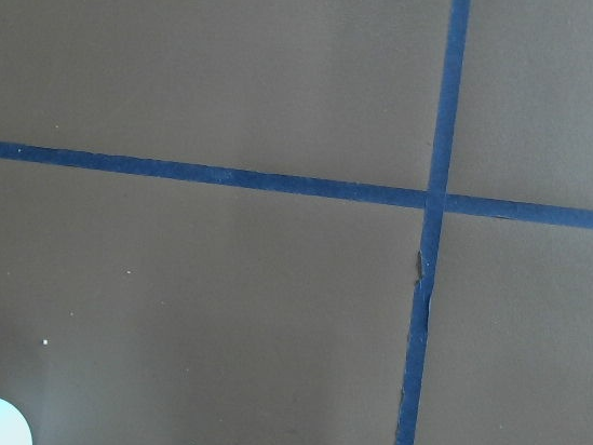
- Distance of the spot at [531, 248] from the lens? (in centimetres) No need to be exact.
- Around 27 cm
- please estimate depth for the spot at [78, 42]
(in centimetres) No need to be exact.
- Around 30 cm
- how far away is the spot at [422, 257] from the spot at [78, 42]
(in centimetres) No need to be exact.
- Around 24 cm
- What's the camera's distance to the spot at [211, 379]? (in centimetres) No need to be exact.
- Around 29 cm
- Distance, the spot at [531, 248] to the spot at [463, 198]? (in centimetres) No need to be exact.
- Around 5 cm
